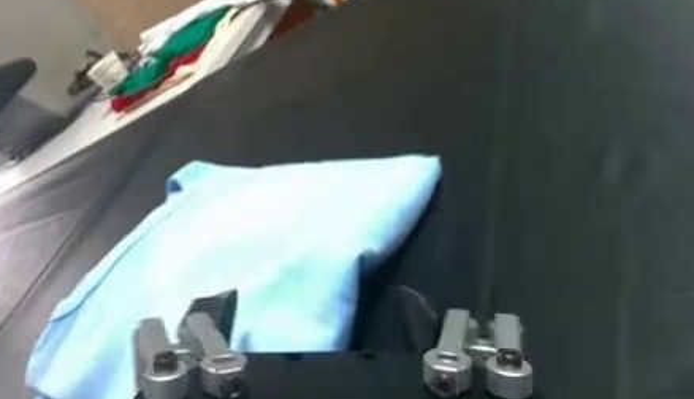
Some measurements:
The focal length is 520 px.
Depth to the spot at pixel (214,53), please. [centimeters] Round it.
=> Estimated at 87 cm.
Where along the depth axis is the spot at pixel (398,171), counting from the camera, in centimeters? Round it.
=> Depth: 28 cm.
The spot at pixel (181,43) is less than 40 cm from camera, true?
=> No.
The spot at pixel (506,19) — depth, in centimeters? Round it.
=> Estimated at 36 cm.
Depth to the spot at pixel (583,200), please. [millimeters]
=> It's 218 mm away.
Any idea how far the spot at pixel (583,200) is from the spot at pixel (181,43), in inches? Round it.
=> I get 34 in.
